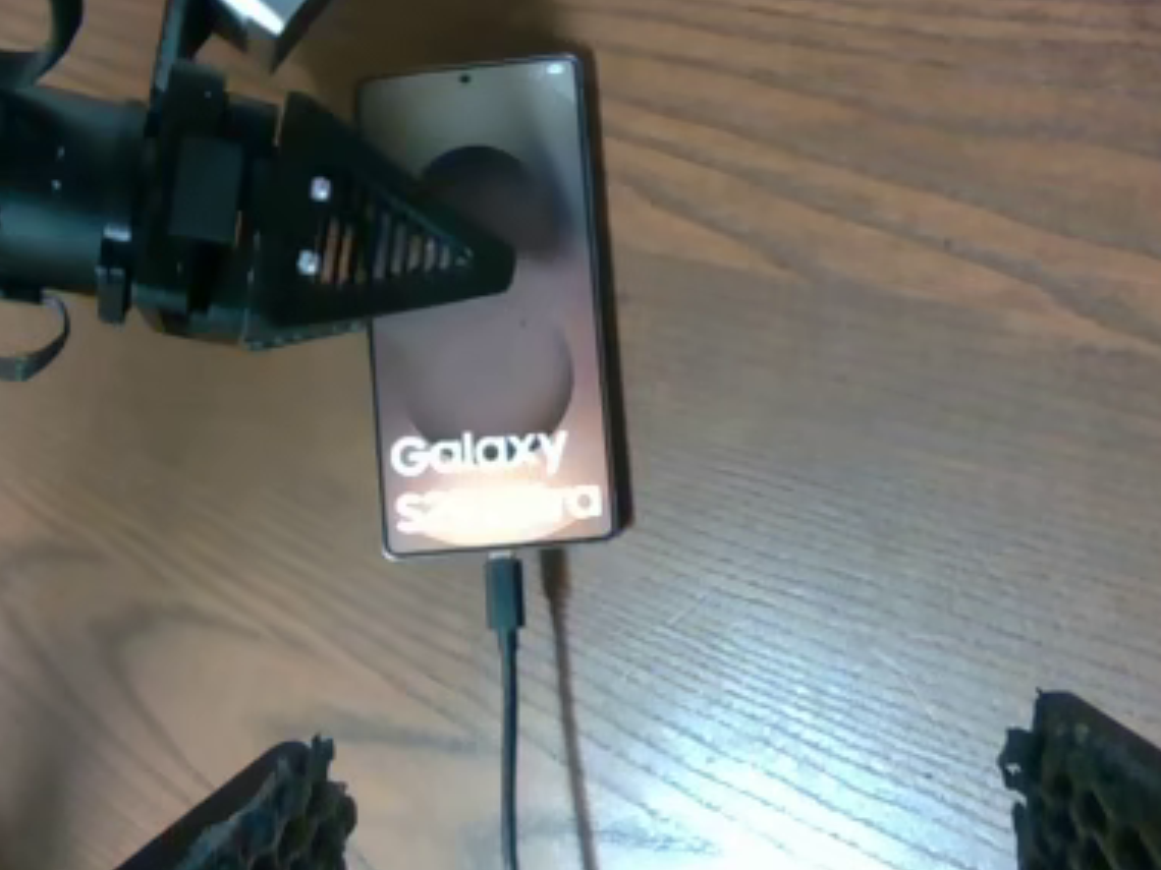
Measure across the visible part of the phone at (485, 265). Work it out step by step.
True size ≈ 16.4 cm
Edge pixels: (472, 64), (504, 548)
Size in the image = √((504 - 472)² + (548 - 64)²) = 485 px
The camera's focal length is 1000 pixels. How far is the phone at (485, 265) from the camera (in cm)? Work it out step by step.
Depth = focal length × true size / size in the image = 1000 × 16.4 / 485 = 33.8 cm
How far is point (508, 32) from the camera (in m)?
0.347
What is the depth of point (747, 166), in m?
0.308
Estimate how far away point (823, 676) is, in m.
0.295
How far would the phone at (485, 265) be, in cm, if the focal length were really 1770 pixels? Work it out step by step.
Depth = focal length × true size / size in the image = 1770 × 16.4 / 485 = 59.9 cm
